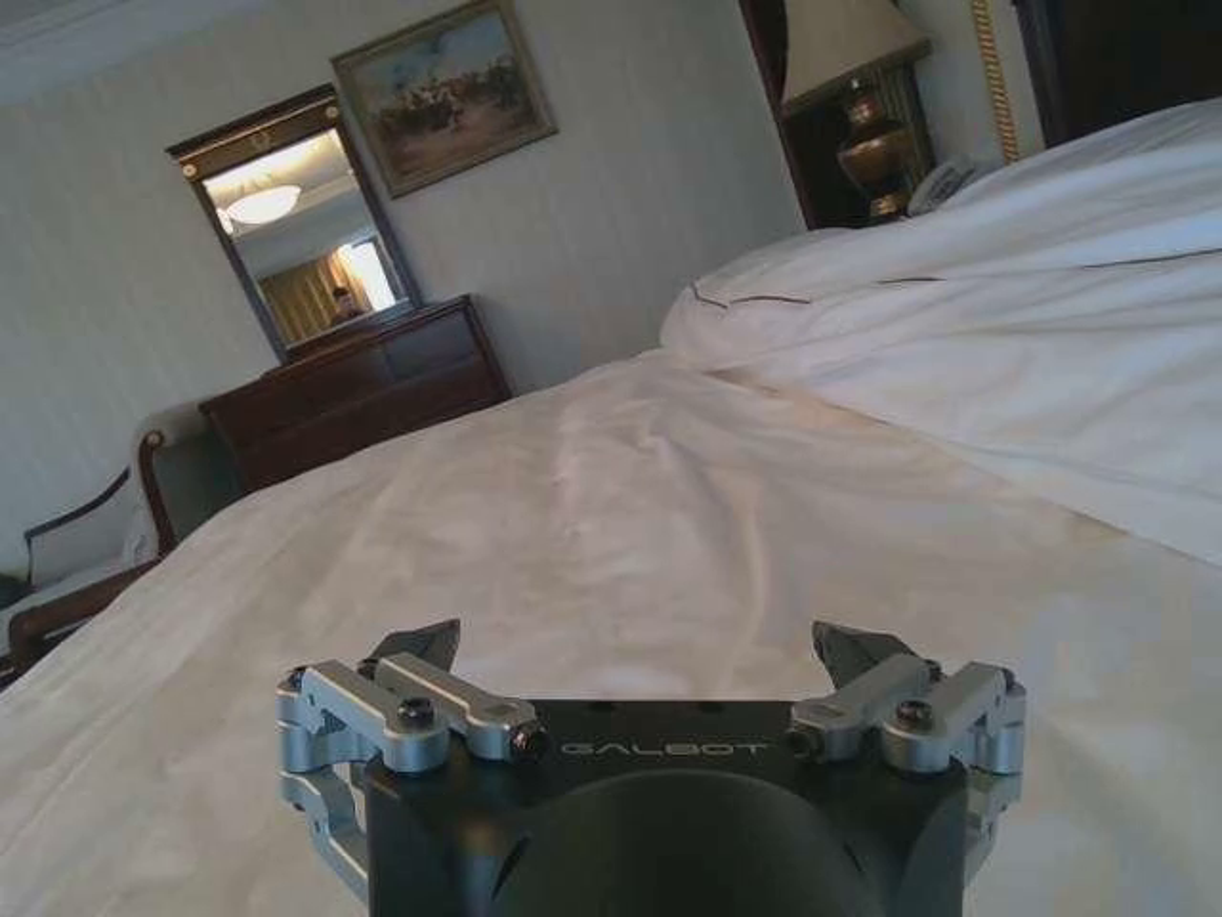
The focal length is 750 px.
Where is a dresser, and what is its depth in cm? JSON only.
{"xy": [409, 371], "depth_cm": 300.9}
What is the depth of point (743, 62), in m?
3.300
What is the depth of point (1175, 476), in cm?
32.7
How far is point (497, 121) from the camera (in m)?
3.253
